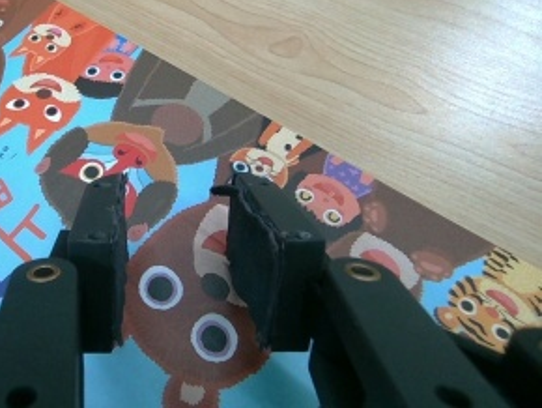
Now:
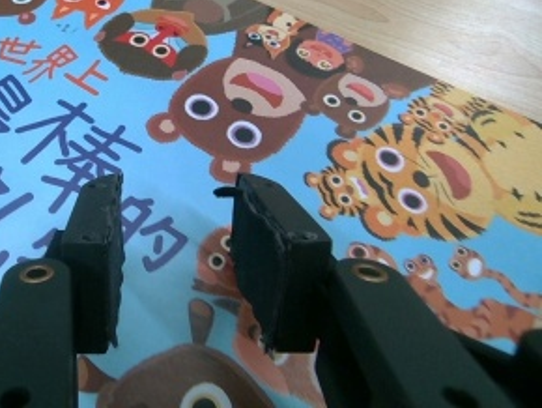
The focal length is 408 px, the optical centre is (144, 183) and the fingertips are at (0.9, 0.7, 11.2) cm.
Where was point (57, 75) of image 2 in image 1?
out of view
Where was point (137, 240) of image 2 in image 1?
out of view
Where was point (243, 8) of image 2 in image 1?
[230, 120]
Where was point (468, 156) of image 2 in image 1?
out of view
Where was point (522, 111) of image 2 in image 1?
out of view
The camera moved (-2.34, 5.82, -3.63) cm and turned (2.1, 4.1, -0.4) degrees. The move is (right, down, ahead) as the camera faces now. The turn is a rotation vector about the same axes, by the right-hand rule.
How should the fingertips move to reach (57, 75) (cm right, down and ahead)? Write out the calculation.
Match in image 1: out of view, so can't triangulate
Depth ~ 15.3 cm
Right of the camera = (x - centre x) * depth / focal length = (57 - 144) * 15.3 / 408 = -3.3 cm
Down from the camera = (y - centre y) * depth / focal length = (75 - 183) * 15.3 / 408 = -4.0 cm
Offset = (right, down, depth) - fingertips = (-3.3, -4.0, 15.3) - (0.9, 0.7, 11.2) = (-4.2, -4.7, 4.1) cm
Between the fingers? no
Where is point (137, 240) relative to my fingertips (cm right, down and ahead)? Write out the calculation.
Match in image 1: out of view, so can't triangulate
Depth ~ 11.8 cm
Right of the camera = (x - centre x) * depth / focal length = (137 - 144) * 11.8 / 408 = -0.2 cm
Down from the camera = (y - centre y) * depth / focal length = (240 - 183) * 11.8 / 408 = 1.6 cm
Offset = (right, down, depth) - fingertips = (-0.2, 1.6, 11.8) - (0.9, 0.7, 11.2) = (-1.1, 0.9, 0.6) cm
Between the fingers? maybe
